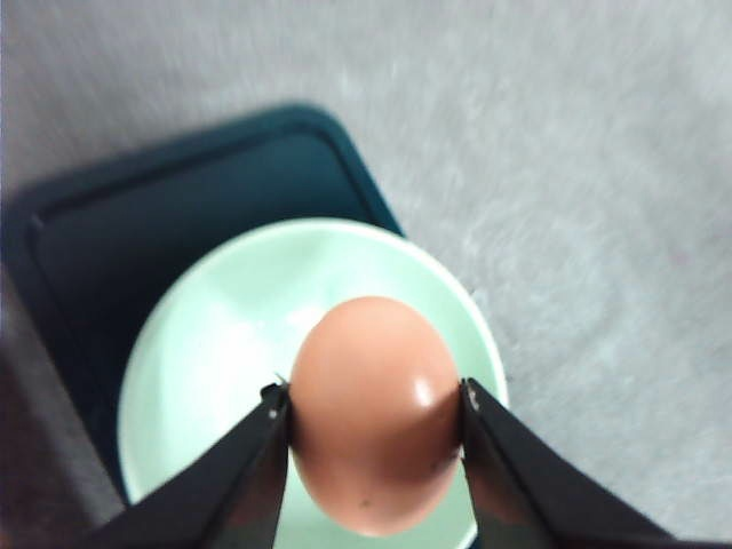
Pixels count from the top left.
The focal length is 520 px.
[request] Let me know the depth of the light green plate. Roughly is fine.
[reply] Roughly 21 cm from the viewpoint.
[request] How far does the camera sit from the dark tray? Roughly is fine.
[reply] The dark tray sits about 22 cm away.
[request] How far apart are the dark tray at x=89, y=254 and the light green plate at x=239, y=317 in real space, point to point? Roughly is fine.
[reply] Just about 7 cm.
